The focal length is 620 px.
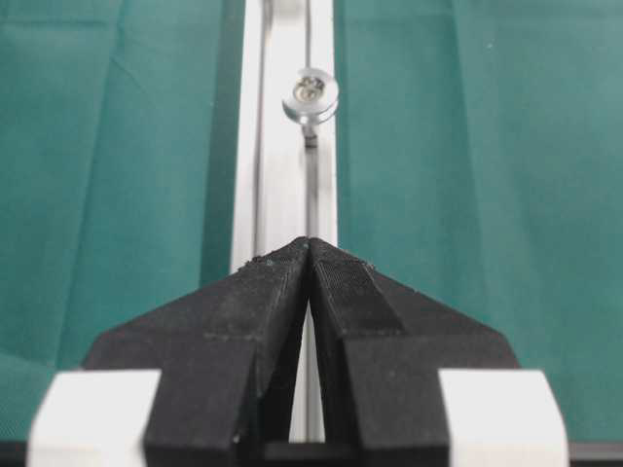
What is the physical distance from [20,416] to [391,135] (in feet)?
0.918

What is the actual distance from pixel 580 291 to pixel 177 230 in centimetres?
24.4

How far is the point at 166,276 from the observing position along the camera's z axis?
371mm

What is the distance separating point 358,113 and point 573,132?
14.3 centimetres

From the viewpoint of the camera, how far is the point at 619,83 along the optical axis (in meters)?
0.428

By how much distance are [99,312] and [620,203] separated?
0.326m

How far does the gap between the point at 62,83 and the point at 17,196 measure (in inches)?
3.62

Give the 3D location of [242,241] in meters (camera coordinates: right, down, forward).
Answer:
(-0.035, 0.007, 0.378)

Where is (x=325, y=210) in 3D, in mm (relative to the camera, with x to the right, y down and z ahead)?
(16, -12, 386)

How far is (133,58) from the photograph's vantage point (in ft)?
1.459

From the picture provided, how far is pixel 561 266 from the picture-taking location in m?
0.370

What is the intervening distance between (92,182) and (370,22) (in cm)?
22.8

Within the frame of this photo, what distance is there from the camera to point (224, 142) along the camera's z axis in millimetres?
412

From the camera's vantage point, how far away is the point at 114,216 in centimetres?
38.9

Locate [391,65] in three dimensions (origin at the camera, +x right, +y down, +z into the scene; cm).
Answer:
(6.5, -11.6, 43.7)

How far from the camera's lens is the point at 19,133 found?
41.8 cm

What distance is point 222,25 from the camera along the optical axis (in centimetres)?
45.6

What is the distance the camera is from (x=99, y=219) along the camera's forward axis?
0.388m
